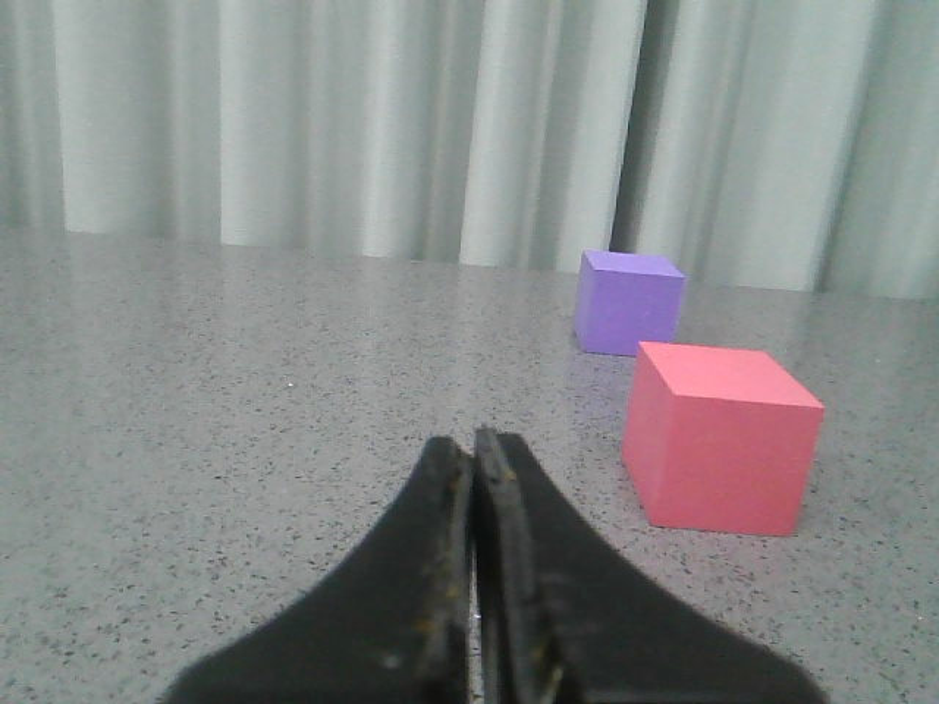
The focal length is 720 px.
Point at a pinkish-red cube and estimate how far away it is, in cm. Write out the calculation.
Location: (722, 424)
Edges: (623, 431), (815, 447)
Size in pixels = √((815 − 623)² + (447 − 431)²) = 193 px
Actual size ≈ 8.4 cm
Distance = focal length × actual size ÷ size in pixels = 720 × 8.4 ÷ 193 = 31.3 cm
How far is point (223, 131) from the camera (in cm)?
66.5
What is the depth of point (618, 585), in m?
0.074
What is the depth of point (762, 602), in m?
0.262
